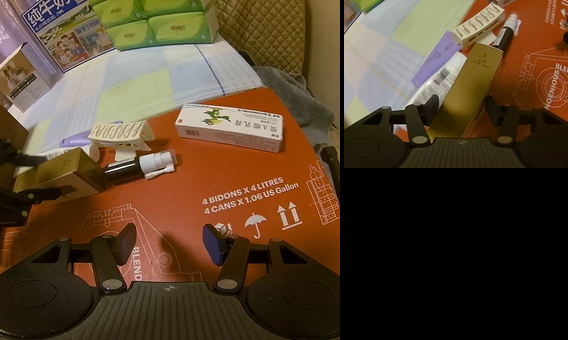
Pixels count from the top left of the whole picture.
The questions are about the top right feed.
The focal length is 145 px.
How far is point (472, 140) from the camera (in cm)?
6.1
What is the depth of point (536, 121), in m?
0.07
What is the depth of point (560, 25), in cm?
21.7
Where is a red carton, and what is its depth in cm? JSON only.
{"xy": [554, 56], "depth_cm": 19.8}
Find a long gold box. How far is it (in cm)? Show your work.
Pixel: (472, 79)
Edge pixels: (451, 87), (481, 103)
Size in pixels = sqrt((481 - 451)**2 + (103 - 87)**2) = 34 px
True size ~ 3.3 cm
Distance from the camera = focal length * true size / size in pixels = 145 * 3.3 / 34 = 14.1 cm
